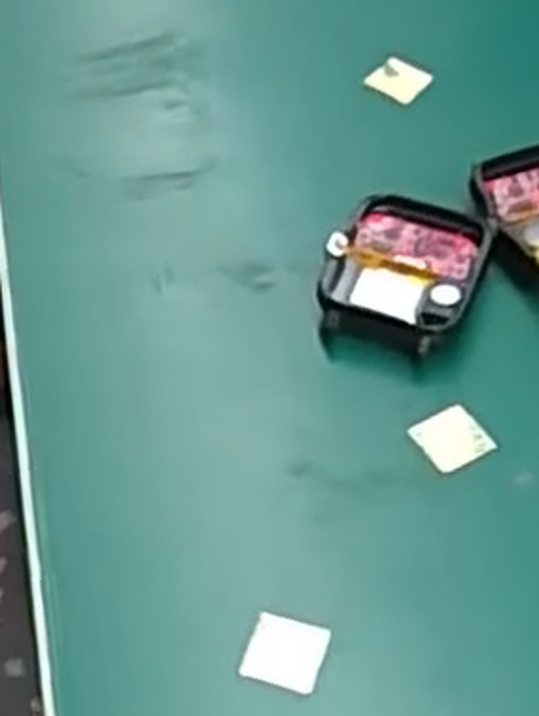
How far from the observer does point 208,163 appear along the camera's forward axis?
37.7cm

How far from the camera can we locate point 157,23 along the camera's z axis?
0.425 meters

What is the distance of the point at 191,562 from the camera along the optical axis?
0.290m

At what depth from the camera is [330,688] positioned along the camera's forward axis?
0.889ft

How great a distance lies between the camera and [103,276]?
0.345 m

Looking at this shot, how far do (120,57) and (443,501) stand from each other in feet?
0.608

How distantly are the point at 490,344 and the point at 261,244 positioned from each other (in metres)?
0.067

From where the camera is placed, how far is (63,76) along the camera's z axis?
402 mm

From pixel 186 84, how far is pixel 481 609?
0.639ft

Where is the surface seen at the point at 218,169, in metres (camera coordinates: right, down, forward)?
(-0.014, -0.052, 0.376)

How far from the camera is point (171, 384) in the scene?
1.056ft

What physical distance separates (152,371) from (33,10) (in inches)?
6.00

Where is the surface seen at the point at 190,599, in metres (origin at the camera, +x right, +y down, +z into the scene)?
(-0.017, 0.052, 0.283)

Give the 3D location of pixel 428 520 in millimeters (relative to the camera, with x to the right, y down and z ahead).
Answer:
(36, 37, 299)

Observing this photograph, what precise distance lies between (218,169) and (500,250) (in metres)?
0.084

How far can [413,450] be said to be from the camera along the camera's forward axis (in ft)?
1.021

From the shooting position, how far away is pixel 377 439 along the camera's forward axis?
314mm
